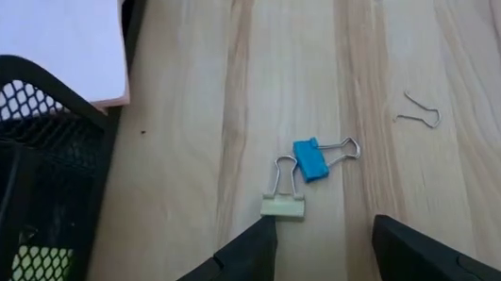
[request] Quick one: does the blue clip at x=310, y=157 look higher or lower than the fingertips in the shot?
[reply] Higher
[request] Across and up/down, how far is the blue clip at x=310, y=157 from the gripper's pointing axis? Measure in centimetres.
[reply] Left 0.4 centimetres / up 2.2 centimetres
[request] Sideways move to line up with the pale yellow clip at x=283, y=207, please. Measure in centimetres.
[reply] Left 1.4 centimetres
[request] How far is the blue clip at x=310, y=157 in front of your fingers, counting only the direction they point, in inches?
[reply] 0.5 inches
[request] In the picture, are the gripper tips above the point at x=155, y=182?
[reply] No
